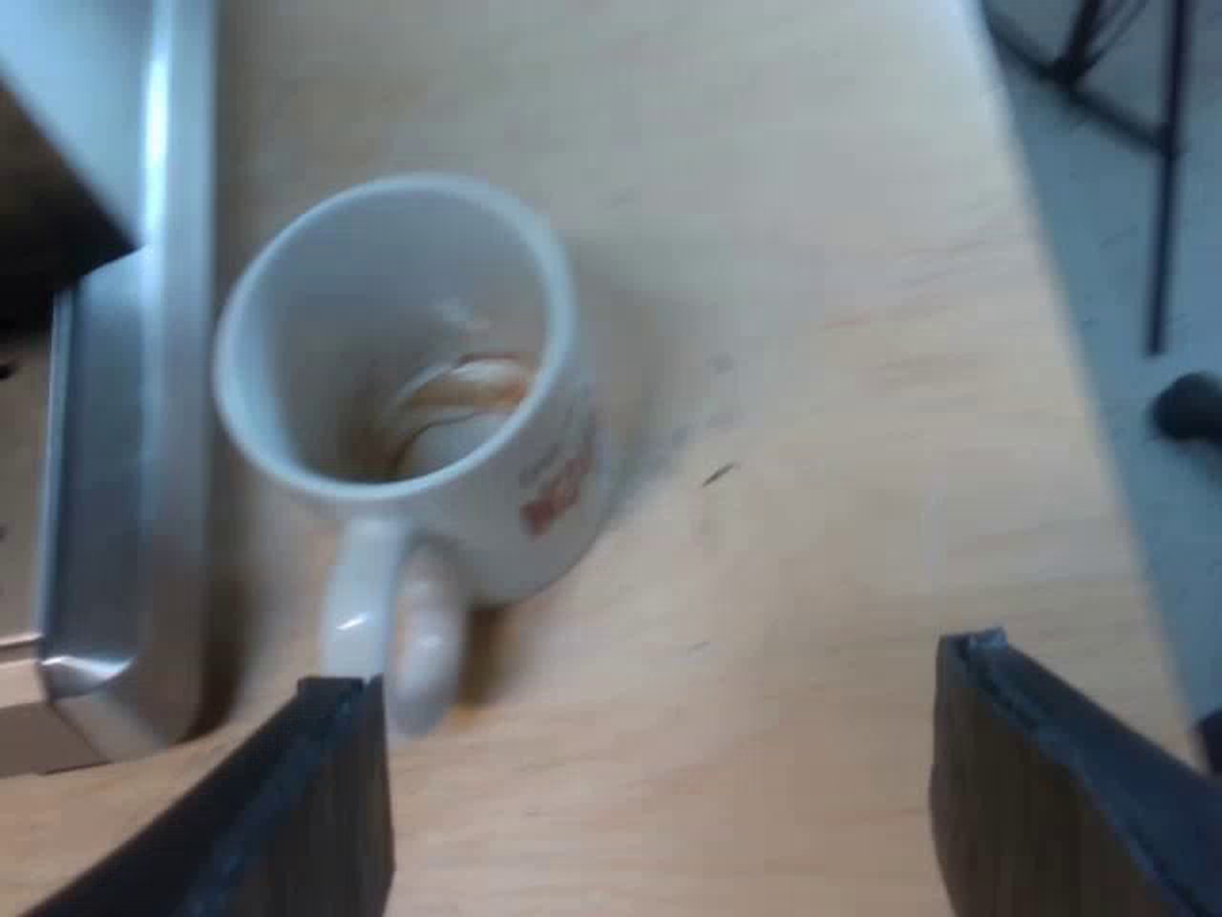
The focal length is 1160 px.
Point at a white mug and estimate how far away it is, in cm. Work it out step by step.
Location: (409, 272)
Opposite edges: (337, 197), (500, 601)
Span in pixels = sqrt((500 - 337)^2 + (601 - 197)^2) = 436 px
Physical span: about 11.8 cm
Distance from the camera = focal length * physical span / span in pixels = 1160 * 11.8 / 436 = 31.4 cm
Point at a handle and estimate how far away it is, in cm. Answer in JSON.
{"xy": [396, 606], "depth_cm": 26.5}
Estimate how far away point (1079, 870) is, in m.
0.084
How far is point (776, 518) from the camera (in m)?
0.346
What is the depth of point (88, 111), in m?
0.324
